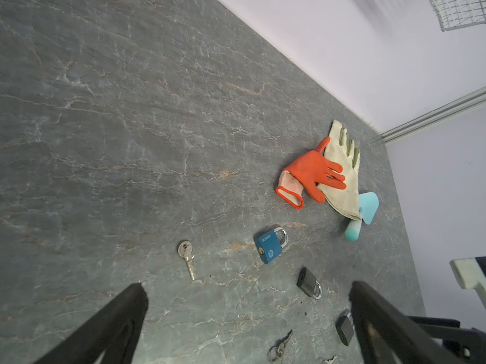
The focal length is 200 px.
Which do the jaws come closer to, the bare key near (186, 257) or the blue padlock near (270, 246)?
Answer: The bare key.
